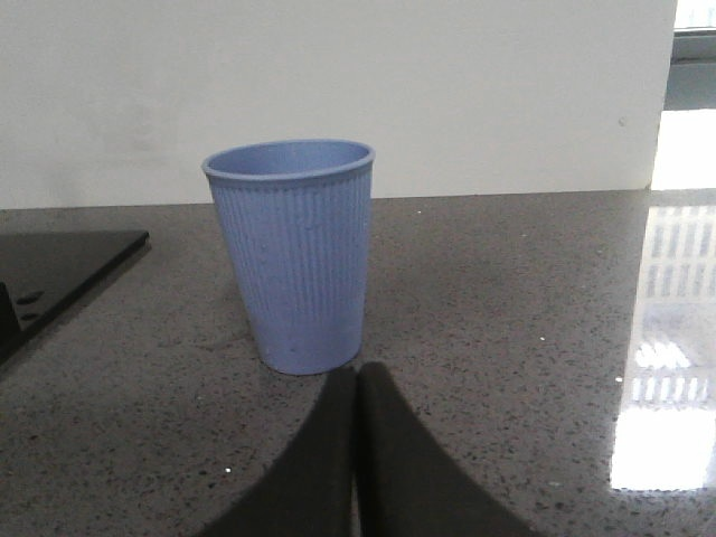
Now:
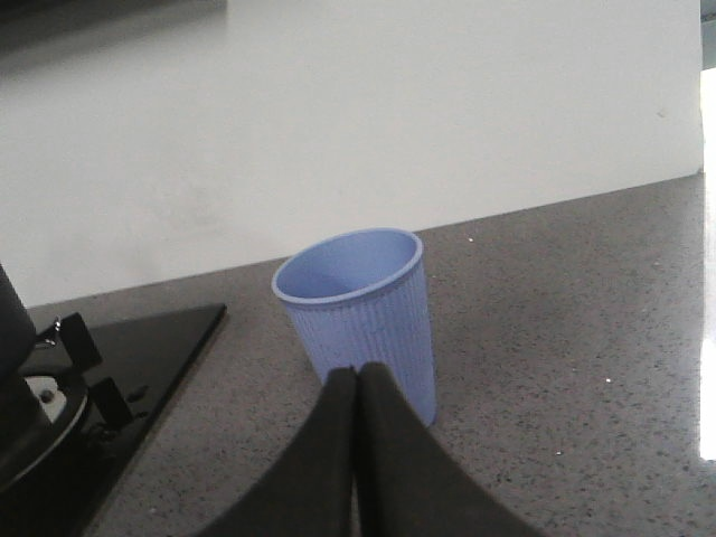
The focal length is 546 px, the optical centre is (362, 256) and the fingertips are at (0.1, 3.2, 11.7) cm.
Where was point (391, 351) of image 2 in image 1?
[324, 259]
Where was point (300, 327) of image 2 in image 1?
[225, 212]
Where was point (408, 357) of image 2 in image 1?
[340, 271]
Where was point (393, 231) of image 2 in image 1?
[345, 141]
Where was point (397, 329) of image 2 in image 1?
[334, 233]
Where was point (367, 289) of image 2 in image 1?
[309, 173]
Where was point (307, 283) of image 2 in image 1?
[241, 165]
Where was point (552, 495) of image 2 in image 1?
[473, 430]
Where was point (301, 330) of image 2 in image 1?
[226, 216]
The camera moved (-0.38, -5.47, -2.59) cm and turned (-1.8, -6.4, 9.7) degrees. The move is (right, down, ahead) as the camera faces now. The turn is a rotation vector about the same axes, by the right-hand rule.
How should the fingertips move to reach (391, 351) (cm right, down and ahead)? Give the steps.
Same point in image 1: (324, 259)
Lens distortion: small
Corrected for the turn = (324, 259) rotated by (1.8, 6.4, -9.7) degrees = (384, 243)
Disparity in y = 243 - 351 = -108 px
Pixels from centre = 243 - 256 = -13 px
Depth = (focal length × move down - pixels from centre × move ahead) / disparity = (546 × (-5.47) - (-13) × (-2.59)) / (-108) = (-2986.62 - 33.67) / (-108) = -3020.29 / (-108) = 28.0 cm
Right of the camera = (x - centre x) × depth / focal length = (391 - 362) × 28.0 / 546 = 1.5 cm
Down from the camera = (y - centre y) × depth / focal length = (351 - 256) × 28.0 / 546 = 4.9 cm
From the fingertips = (right, down, depth) - fingertips = (1.5, 4.9, 28.0) - (0.1, 3.2, 11.7) = (1.4, 1.7, 16.3) cm
Between the fingers? no
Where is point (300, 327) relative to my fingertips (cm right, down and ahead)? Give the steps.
Same point in image 1: (225, 212)
Lens distortion: small
Corrected for the turn = (225, 212) rotated by (1.8, 6.4, -9.7) degrees = (281, 214)
Disparity in y = 214 - 327 = -113 px
Pixels from centre = 214 - 256 = -42 px
Depth = (focal length × move down - pixels from centre × move ahead) / disparity = (546 × (-5.47) - (-42) × (-2.59)) / (-113) = (-2986.62 - 108.78) / (-113) = -3095.4 / (-113) = 27.4 cm
Right of the camera = (x - centre x) × depth / focal length = (300 - 362) × 27.4 / 546 = -3.1 cm
Down from the camera = (y - centre y) × depth / focal length = (327 - 256) × 27.4 / 546 = 3.6 cm
From the fingertips = (right, down, depth) - fingertips = (-3.1, 3.6, 27.4) - (0.1, 3.2, 11.7) = (-3.2, 0.4, 15.7) cm
Between the fingers? no
